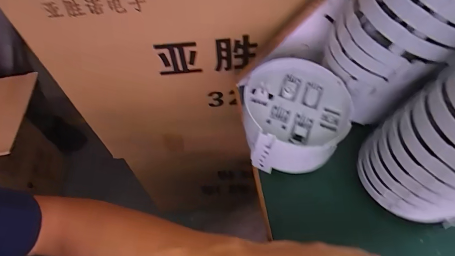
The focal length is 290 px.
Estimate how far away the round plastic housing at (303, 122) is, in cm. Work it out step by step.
Endpoints: (296, 58), (296, 174)
Actual span: about 12.5 cm
Apparent span = 174 - 58 = 116 px
Depth = focal length * actual span / apparent span = 290 * 12.5 / 116 = 31.2 cm
